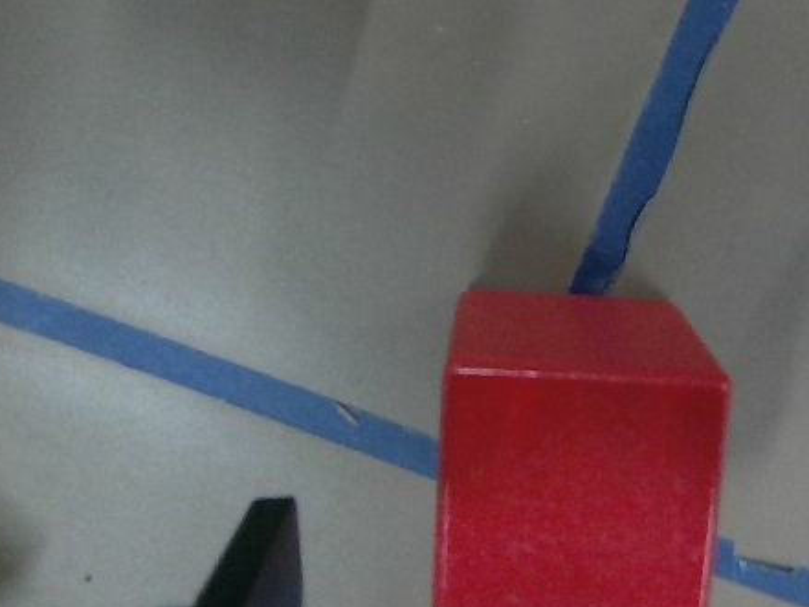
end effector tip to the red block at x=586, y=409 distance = 2.7 centimetres
